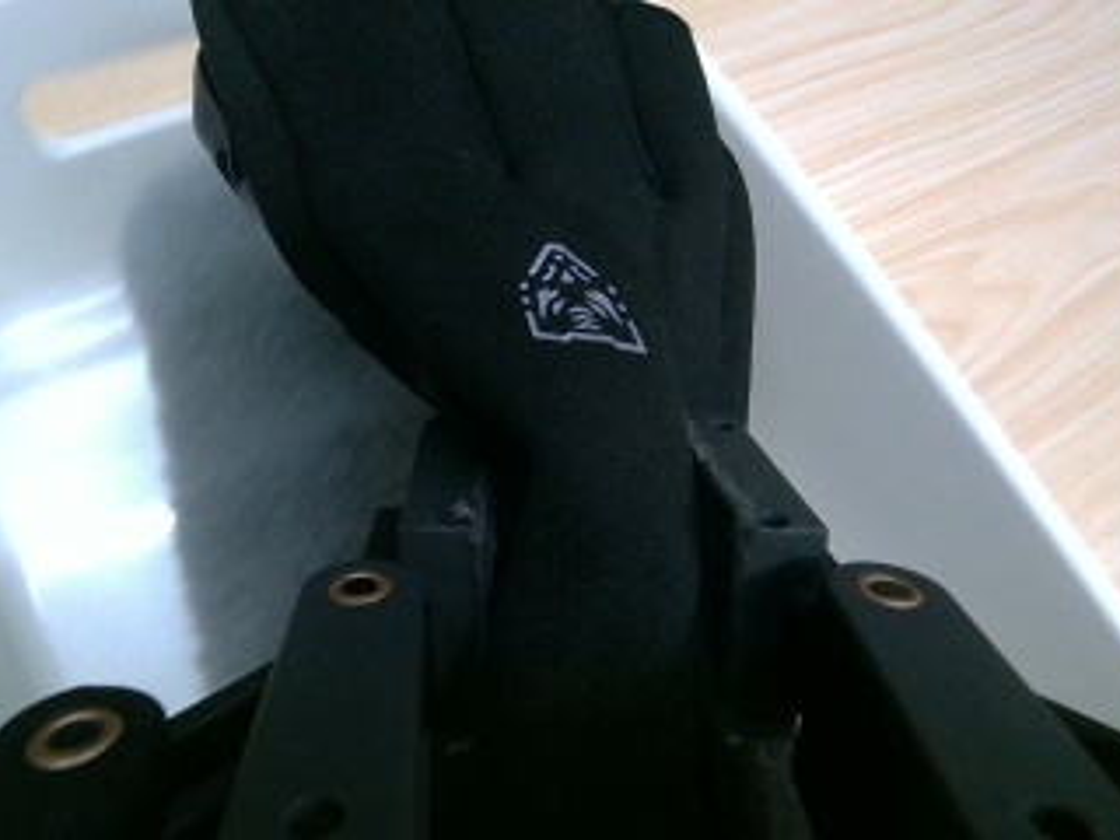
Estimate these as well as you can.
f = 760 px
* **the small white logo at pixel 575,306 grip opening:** 0.013 m.
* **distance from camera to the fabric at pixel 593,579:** 0.081 m.
